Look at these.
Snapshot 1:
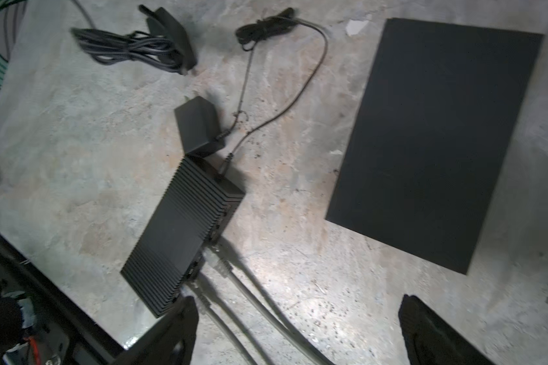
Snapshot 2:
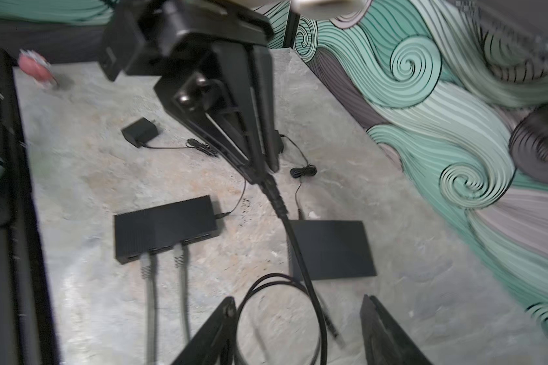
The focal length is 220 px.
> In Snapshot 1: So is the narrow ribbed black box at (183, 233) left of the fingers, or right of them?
Left, that's it.
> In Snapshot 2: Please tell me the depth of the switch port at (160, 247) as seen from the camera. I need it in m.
0.334 metres.
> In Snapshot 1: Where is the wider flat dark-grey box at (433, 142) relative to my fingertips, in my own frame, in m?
0.100 metres right, 0.040 metres up and 0.092 metres forward to get there.
